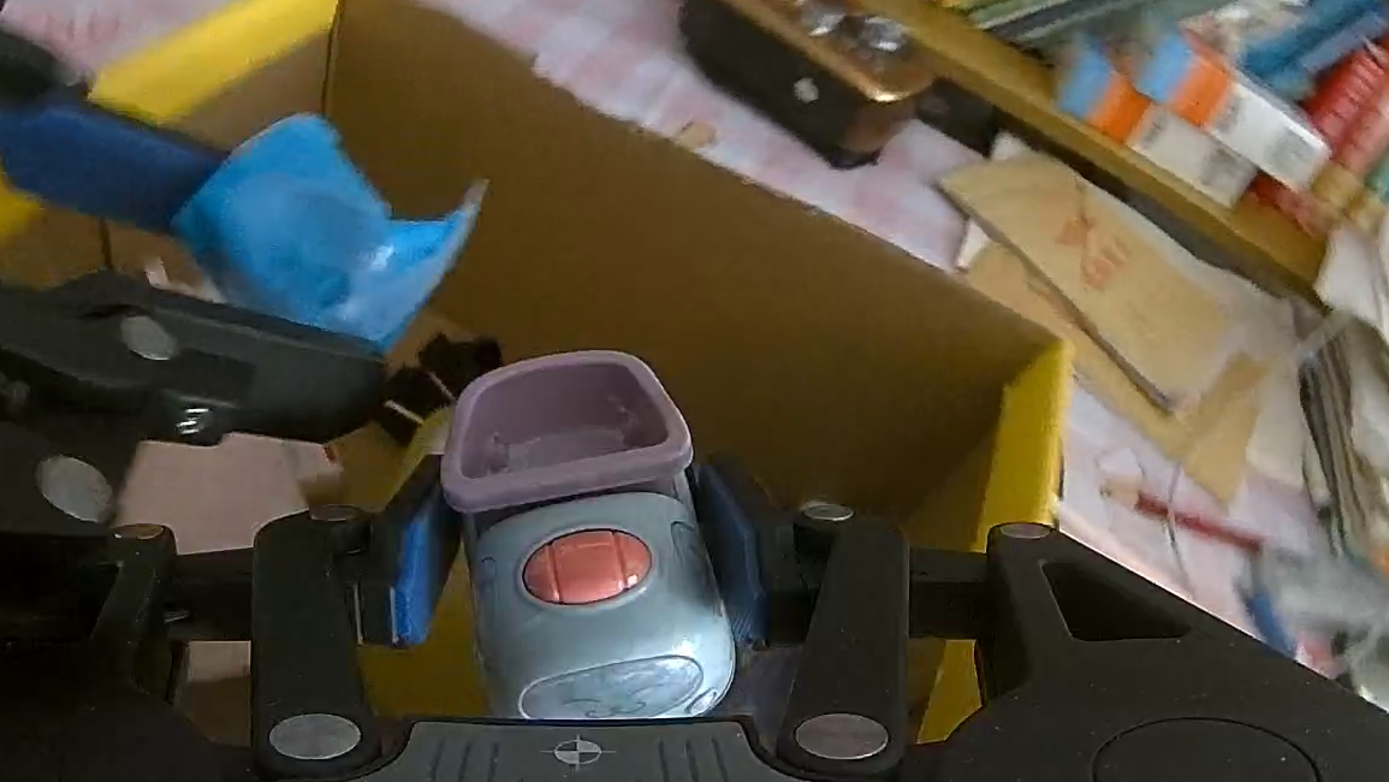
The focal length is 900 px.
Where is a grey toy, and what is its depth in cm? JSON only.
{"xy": [598, 582], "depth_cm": 10.7}
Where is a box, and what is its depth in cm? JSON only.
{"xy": [700, 294], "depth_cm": 25.3}
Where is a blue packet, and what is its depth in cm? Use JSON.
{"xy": [327, 246], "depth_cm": 13.1}
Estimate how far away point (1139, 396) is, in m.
0.377
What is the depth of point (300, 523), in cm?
9.4
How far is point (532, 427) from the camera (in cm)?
13.4
